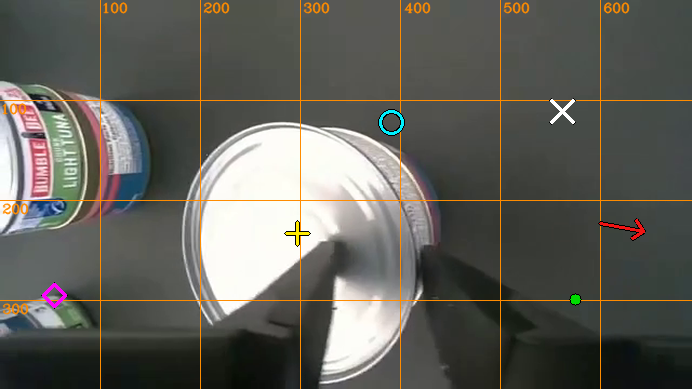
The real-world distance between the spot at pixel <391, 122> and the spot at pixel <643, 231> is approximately 11.6 cm.
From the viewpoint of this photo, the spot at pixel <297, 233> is 11.1 cm away.
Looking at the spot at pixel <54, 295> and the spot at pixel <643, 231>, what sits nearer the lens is the spot at pixel <643, 231>.
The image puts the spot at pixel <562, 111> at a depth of 14.8 cm.
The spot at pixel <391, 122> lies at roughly 17.5 cm from the camera.
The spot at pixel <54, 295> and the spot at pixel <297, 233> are 29.9 cm apart.
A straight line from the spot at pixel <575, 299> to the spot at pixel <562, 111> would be 8.3 cm long.
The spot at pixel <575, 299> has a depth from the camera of 15.5 cm.
